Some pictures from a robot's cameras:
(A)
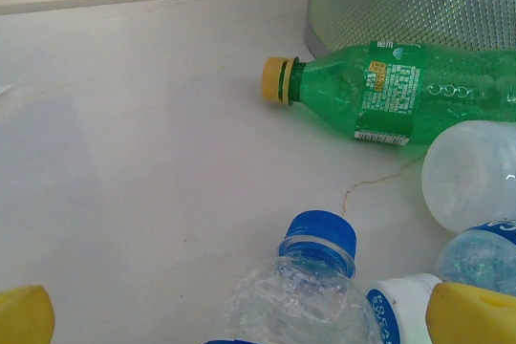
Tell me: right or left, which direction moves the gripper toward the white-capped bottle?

right

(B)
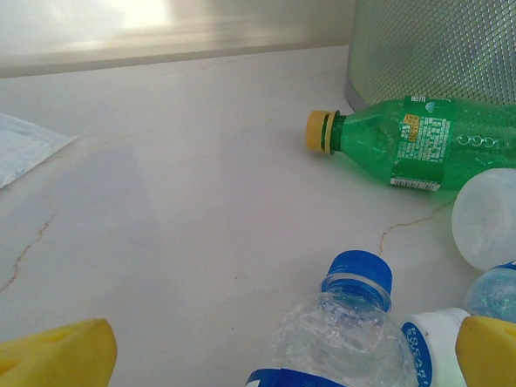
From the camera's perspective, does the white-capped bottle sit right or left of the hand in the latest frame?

right

